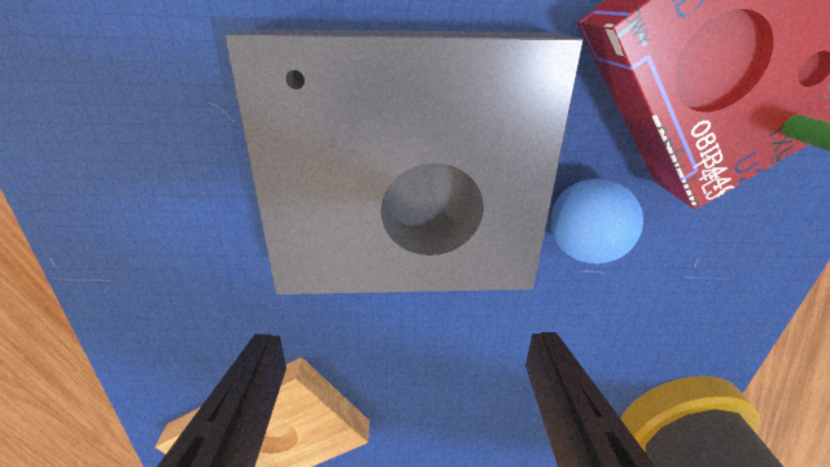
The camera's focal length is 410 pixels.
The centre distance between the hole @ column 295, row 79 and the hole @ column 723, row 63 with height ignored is 15.4 cm.
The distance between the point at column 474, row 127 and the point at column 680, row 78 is 8.0 cm.
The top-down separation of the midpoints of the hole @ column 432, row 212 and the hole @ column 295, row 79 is 7.3 cm.
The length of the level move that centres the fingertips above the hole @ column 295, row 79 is 6.3 cm.
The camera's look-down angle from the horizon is 60°.
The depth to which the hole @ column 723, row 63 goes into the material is 0.6 cm.
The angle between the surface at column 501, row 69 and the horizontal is 0°.
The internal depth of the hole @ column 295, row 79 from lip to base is 1.3 cm.
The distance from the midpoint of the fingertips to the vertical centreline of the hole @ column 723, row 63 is 13.0 cm.
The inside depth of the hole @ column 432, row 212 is 2.4 cm.
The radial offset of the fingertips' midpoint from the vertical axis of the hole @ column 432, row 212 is 1.4 cm.
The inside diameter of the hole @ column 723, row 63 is 3.5 cm.
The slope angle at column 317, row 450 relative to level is 0°.
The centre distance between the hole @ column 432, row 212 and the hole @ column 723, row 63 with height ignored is 11.9 cm.
